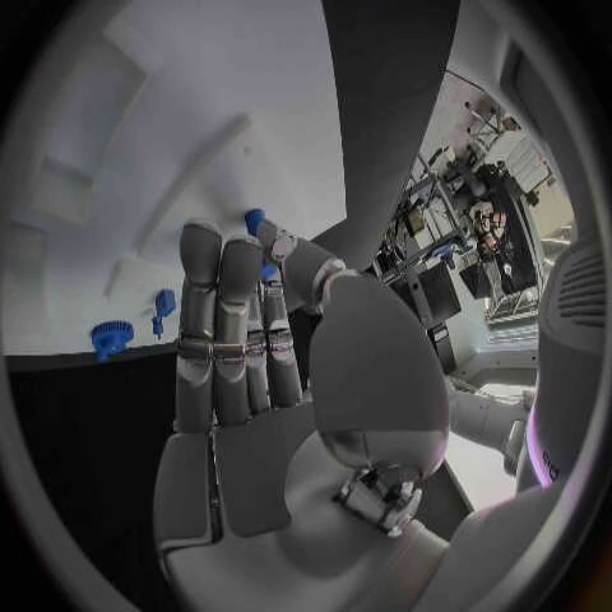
(1) Where along the depth axis is the spot at pixel column 425, row 251, counting from the camera?
Solution: The spot at pixel column 425, row 251 lies at roughly 88.4 centimeters from the camera.
(2) From where this photo was taken, how far away is the spot at pixel column 355, row 152?
Solution: The distance between the camera and the spot at pixel column 355, row 152 comes out to 12.4 centimeters.
(3) Pick the farther one: the spot at pixel column 226, row 165 or the spot at pixel column 168, row 161.
Solution: Measured from the camera, the farther of the spot at pixel column 226, row 165 and the spot at pixel column 168, row 161 is the spot at pixel column 226, row 165.
(4) What's the distance to the spot at pixel column 450, row 311 from the camera position?
Solution: Looking through the camera, the spot at pixel column 450, row 311 is about 86.5 centimeters away.
(5) Compared with the spot at pixel column 450, row 287, is the spot at pixel column 151, row 309 closer to the camera? Yes or no?
Solution: yes
(6) In the actual world, the spot at pixel column 450, row 287 is how far from the spot at pixel column 151, row 309?
Solution: The distance separating the spot at pixel column 450, row 287 and the spot at pixel column 151, row 309 is roughly 131.0 centimeters.
